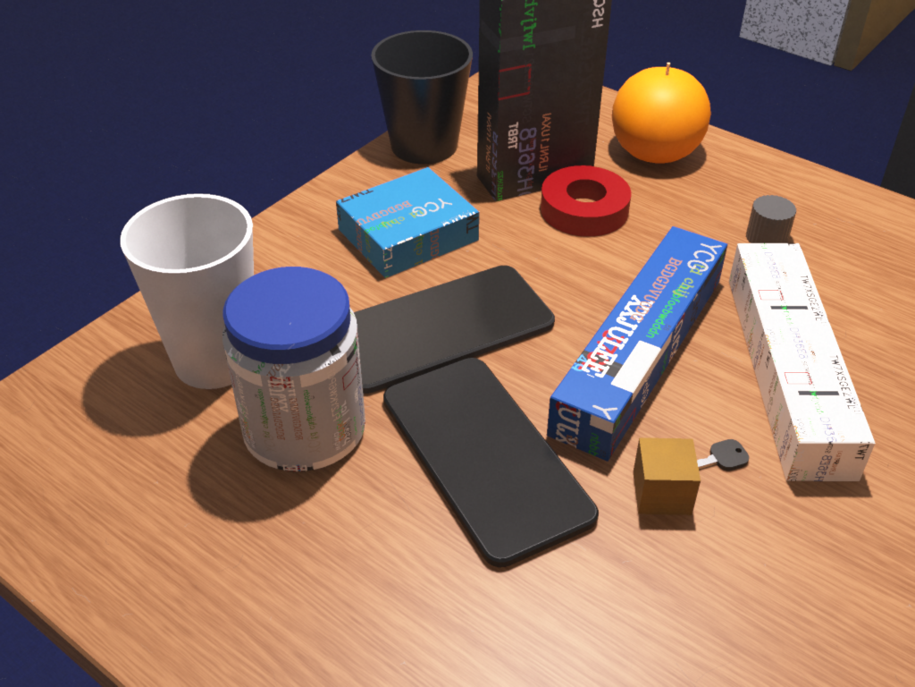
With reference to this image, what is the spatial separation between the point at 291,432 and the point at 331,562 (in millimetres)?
79

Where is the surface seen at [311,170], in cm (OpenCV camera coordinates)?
(-33.2, -39.3, 235.1)

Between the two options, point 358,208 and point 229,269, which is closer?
point 229,269

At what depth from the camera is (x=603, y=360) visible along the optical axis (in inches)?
25.87

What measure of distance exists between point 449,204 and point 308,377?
0.261 metres

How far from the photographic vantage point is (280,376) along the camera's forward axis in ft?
1.887

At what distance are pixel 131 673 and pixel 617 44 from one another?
2.529 m

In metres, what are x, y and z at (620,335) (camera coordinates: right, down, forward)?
(0.106, -0.006, 0.675)

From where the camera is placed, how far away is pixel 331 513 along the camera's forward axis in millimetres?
615

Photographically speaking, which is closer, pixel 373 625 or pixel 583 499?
pixel 373 625

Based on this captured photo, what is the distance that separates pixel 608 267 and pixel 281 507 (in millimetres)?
317

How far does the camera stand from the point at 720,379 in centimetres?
69.7

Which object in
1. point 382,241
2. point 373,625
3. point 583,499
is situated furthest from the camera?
point 382,241

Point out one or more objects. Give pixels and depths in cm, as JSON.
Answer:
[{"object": "box", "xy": [635, 343], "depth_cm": 66.9}, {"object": "block", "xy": [666, 476], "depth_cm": 59.5}]

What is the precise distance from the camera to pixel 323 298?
0.593 m

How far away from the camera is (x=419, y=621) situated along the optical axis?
22.13 inches

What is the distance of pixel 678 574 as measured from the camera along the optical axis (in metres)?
0.584

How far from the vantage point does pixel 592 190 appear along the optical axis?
0.842 m
